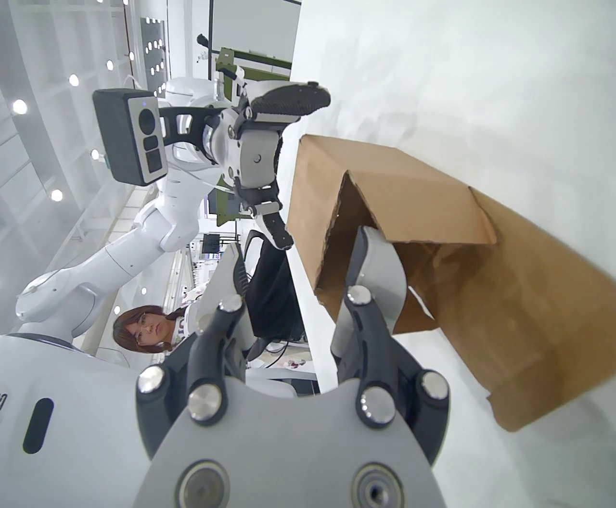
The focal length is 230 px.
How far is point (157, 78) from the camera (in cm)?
559.9
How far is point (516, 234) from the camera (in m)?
0.103
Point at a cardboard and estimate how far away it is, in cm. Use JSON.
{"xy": [527, 312], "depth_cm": 9.7}
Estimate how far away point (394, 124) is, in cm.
18.8
